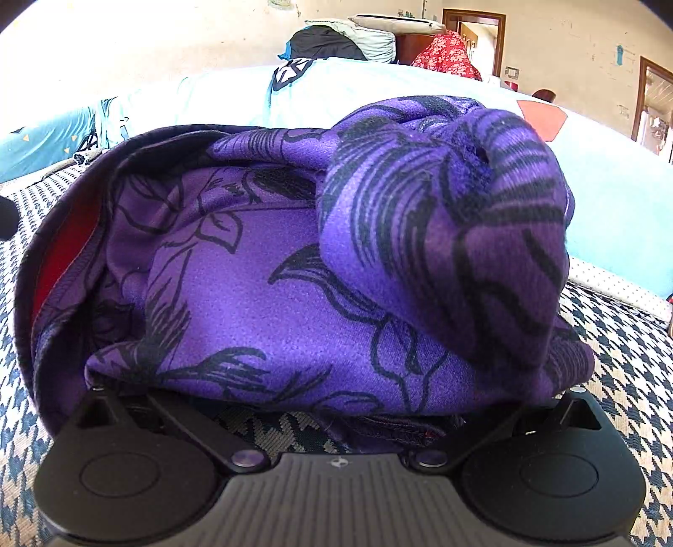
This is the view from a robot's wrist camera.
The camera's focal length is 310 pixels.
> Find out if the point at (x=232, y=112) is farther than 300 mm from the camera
yes
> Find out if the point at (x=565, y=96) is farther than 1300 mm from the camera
yes
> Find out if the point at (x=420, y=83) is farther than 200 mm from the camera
yes
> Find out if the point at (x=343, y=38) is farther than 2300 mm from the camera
no
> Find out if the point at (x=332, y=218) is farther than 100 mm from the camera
no
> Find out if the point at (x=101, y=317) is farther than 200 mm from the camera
no
